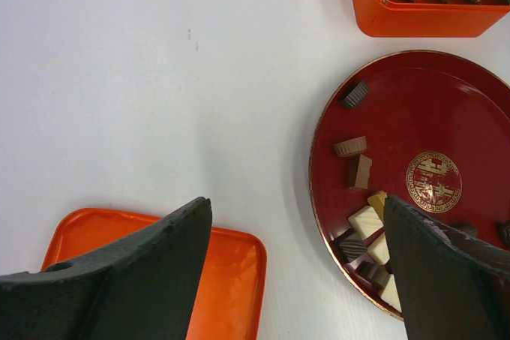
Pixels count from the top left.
[request] Moving the orange lid horizontally to reach the round tan emblem: right or left?
(A) left
(B) right
[reply] (B) right
[request] Is the red plate at x=439, y=114 hovering to the left of the claw?
(A) Yes
(B) No
[reply] (B) No
[request] If the robot picked up the round tan emblem, which way would it have to carry it in the image to reach the orange lid, down or up?
(A) down
(B) up
[reply] (A) down
[request] Would the gripper's fingertips be past the round tan emblem after a 6 centimetres push forward?
(A) Yes
(B) No
[reply] (B) No
[request] Assuming the red plate at x=439, y=114 stays put, should the orange lid be carried down or up in the picture to reach it?
(A) down
(B) up
[reply] (B) up
